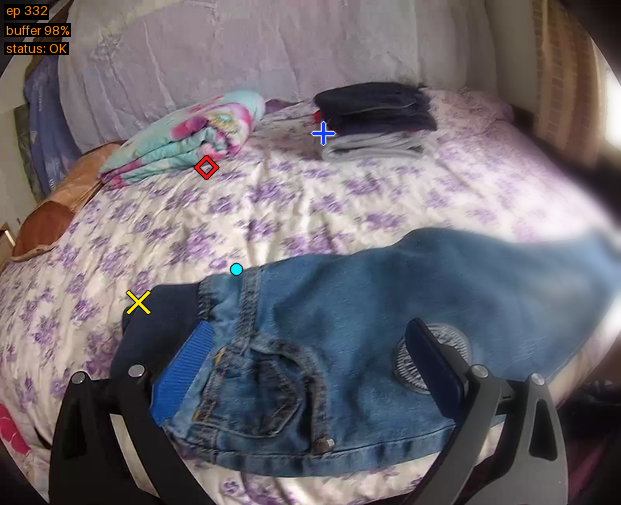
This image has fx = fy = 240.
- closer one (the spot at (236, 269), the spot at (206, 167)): The spot at (236, 269).
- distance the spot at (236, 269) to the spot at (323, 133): 36 cm.
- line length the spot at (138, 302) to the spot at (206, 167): 35 cm.
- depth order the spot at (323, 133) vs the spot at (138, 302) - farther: The spot at (323, 133).
